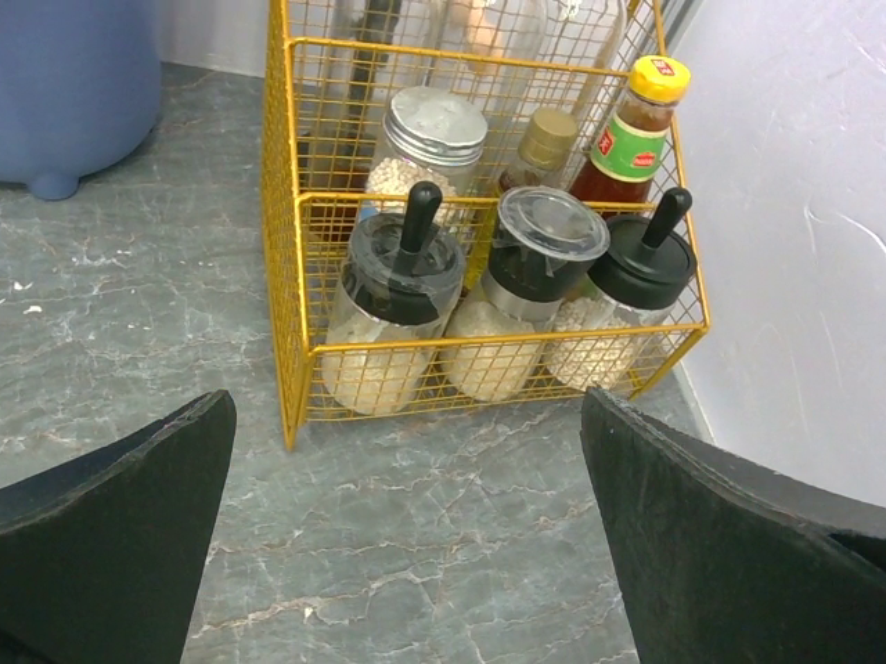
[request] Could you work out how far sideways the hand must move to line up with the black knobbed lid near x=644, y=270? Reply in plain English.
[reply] For the black knobbed lid near x=644, y=270: 0.138 m right.
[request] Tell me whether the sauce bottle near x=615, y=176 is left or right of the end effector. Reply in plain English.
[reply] I'd say right.
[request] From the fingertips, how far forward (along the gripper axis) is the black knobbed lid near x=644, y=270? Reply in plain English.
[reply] 0.167 m along the approach axis.
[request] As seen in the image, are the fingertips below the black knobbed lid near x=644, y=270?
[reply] Yes.
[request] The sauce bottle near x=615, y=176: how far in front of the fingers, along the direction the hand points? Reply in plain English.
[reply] Close to 0.232 m.
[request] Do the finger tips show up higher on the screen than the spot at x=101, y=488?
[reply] Yes.
